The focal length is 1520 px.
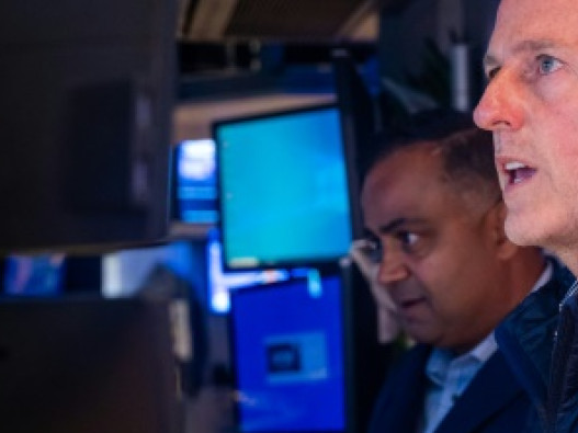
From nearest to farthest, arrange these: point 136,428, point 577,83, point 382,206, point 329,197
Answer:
point 136,428
point 577,83
point 382,206
point 329,197

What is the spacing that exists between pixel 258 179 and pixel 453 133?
1.79 metres

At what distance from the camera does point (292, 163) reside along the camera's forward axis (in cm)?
430

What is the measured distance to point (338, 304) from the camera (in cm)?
419

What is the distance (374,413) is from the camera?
2.79 m

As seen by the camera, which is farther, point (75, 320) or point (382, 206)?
point (382, 206)

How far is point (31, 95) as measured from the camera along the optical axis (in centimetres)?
82

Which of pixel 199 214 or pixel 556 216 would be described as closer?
pixel 556 216

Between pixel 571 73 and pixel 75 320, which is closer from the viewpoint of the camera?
pixel 75 320

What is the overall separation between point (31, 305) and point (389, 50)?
4.34 metres

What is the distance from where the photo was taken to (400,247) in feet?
8.79

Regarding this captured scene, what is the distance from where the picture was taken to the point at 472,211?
2.62m

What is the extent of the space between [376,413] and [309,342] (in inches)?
60.3

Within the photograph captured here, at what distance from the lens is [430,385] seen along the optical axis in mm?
2772

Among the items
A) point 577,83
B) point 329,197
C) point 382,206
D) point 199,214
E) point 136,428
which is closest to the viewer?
point 136,428

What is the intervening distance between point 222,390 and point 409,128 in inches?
241

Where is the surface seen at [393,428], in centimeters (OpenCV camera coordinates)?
(19, 38, 273)

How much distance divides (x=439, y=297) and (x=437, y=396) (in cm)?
25

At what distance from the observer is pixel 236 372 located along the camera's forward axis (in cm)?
465

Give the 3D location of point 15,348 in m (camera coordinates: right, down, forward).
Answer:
(-0.14, 0.07, 0.82)

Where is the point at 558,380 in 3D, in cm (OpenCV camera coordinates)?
(28, 17, 154)

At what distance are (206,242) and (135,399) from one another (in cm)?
789

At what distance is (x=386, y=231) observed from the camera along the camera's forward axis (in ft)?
8.89
